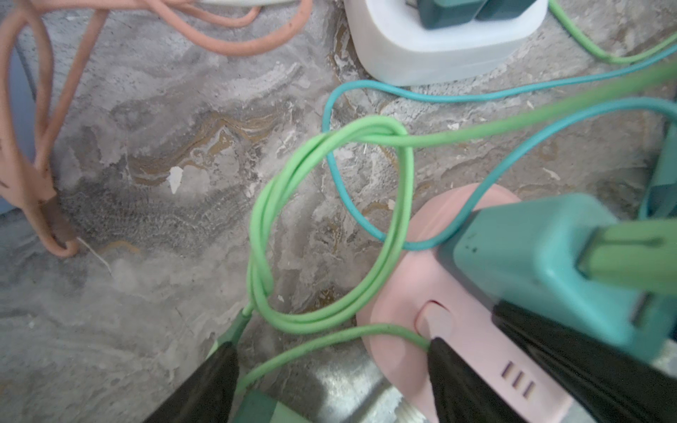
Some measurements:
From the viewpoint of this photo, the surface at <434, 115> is 14.0 centimeters away.
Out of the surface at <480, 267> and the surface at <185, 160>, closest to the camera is the surface at <480, 267>.
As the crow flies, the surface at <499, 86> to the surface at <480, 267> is 12.9 centimeters.
